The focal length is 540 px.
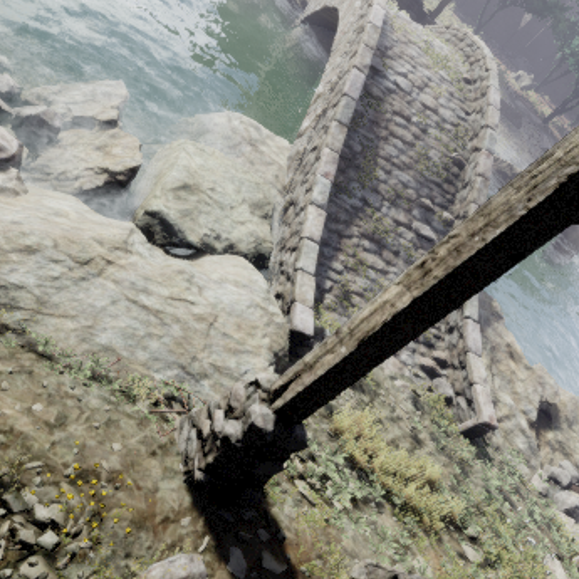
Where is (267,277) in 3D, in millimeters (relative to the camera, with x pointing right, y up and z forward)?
(-397, 264, 9635)

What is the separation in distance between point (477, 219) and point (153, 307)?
171 inches

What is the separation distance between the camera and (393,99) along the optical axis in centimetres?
1206

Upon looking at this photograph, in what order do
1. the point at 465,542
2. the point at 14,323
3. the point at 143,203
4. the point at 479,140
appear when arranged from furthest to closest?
the point at 479,140 → the point at 143,203 → the point at 465,542 → the point at 14,323

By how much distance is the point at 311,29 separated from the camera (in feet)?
60.7

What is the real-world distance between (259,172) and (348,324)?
7.42 meters

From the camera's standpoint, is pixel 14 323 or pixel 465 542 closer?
pixel 14 323

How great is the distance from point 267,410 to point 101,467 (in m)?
1.43

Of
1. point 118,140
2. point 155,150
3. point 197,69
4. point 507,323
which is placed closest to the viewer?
point 118,140

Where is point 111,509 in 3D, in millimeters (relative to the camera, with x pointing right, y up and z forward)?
(-1369, -1647, 4357)

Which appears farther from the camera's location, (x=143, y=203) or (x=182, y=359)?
(x=143, y=203)

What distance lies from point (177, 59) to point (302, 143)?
18.3 ft

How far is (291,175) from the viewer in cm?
1110

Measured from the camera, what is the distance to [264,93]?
16461mm

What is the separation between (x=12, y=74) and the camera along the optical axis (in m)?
9.09

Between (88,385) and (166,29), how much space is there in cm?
1310

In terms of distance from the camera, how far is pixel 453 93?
13.4 metres

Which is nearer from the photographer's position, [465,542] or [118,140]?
[465,542]

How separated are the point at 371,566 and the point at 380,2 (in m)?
12.3

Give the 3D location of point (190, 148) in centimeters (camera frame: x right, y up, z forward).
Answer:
(-180, 259, 943)

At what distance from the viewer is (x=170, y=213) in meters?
7.83

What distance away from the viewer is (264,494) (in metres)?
5.53

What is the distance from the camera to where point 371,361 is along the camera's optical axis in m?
4.02
